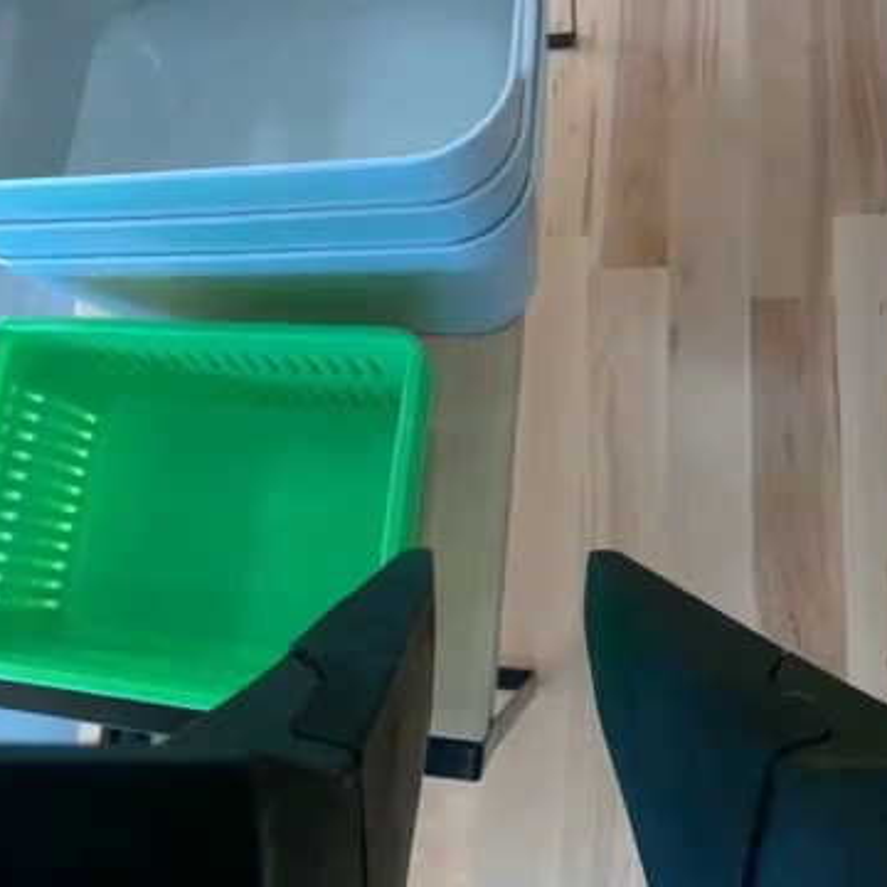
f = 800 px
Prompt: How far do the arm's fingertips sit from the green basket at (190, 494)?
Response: Approximately 22.9 centimeters.

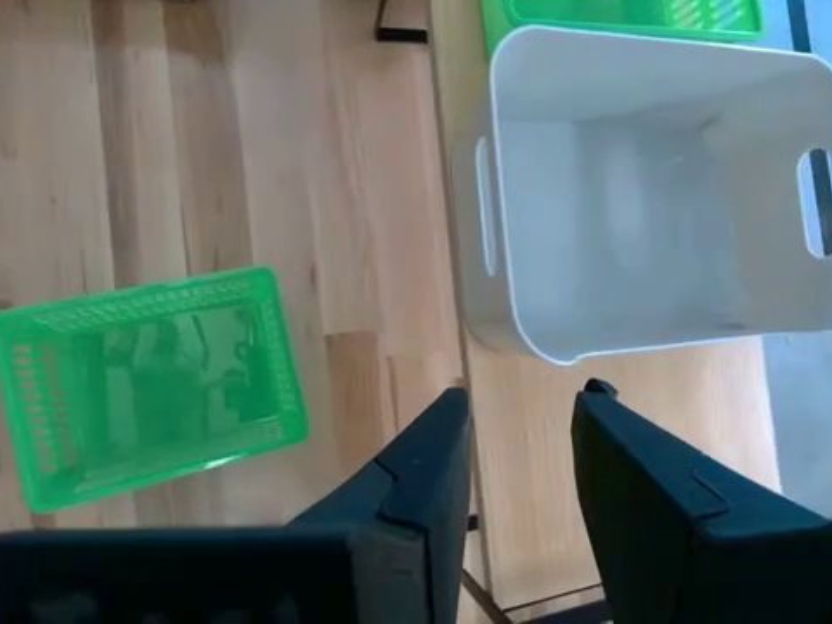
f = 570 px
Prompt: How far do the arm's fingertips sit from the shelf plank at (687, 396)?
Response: Approximately 26.0 centimeters.

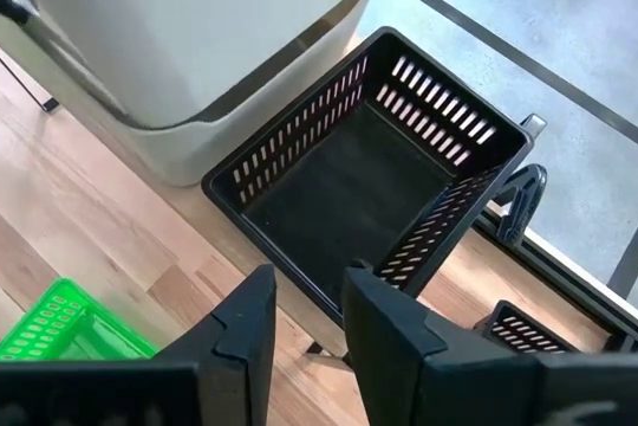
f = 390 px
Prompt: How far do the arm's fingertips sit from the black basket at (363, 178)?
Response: Approximately 15.6 centimeters.

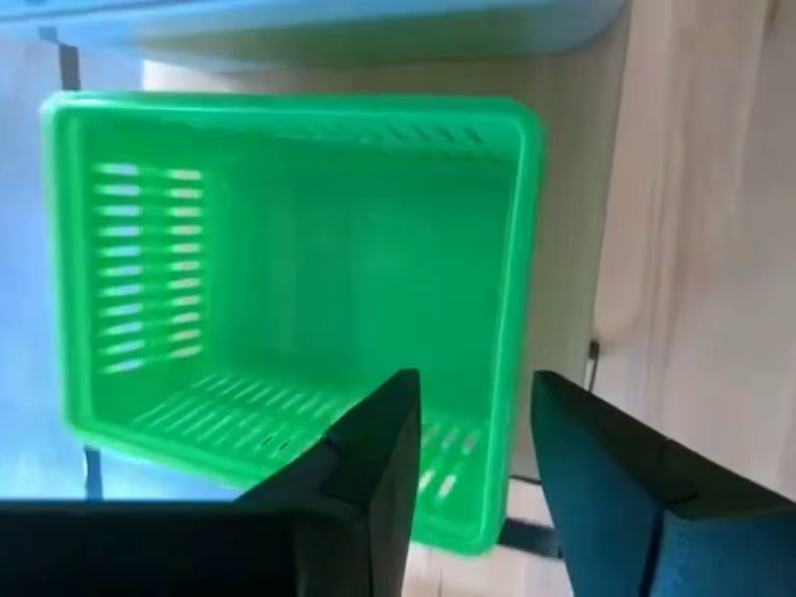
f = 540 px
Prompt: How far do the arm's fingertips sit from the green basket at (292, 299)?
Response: Approximately 12.6 centimeters.

